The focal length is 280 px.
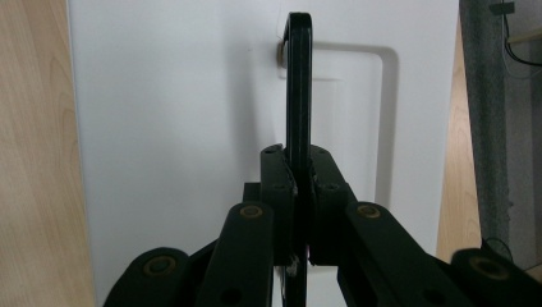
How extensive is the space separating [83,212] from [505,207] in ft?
5.28

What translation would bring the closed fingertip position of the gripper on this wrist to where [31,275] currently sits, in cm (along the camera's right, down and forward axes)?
(-23.2, 10.8, 14.6)

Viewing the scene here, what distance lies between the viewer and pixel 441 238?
1.271 ft

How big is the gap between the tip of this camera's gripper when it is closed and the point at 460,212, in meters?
0.39

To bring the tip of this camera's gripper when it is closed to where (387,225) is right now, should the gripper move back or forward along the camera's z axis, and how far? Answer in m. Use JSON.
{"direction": "back", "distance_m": 0.045}

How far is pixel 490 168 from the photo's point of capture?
3.970 feet

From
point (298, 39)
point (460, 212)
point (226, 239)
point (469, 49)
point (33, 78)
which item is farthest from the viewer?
point (469, 49)

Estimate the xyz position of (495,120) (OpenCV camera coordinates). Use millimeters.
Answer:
(977, -140, 1197)

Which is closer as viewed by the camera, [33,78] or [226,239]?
[226,239]

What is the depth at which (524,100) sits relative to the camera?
48.47 inches

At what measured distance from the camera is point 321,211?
7.8 cm

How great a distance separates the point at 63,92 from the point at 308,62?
0.26 m

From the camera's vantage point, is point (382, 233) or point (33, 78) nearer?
point (382, 233)

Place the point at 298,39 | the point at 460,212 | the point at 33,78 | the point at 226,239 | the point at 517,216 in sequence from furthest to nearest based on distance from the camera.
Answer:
the point at 517,216
the point at 460,212
the point at 33,78
the point at 298,39
the point at 226,239

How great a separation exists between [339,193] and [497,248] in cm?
164.0

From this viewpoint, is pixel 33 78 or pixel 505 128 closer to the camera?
pixel 33 78

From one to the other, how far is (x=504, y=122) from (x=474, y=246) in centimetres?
111.9

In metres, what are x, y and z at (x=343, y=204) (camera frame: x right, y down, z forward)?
(0.020, 0.014, 0.078)

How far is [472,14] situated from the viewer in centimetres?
112.4

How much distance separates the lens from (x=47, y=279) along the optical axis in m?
0.26

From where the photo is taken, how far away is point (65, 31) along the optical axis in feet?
0.82

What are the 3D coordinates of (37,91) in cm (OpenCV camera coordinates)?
(-20.9, -5.5, 24.7)

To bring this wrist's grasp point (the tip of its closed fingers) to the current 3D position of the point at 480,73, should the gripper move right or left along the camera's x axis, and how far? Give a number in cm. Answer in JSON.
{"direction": "right", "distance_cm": 87.0}

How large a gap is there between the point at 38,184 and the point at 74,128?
60 millimetres

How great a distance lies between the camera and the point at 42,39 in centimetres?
24.5

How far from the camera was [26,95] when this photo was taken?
245 millimetres

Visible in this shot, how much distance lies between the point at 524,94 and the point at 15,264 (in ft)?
5.63
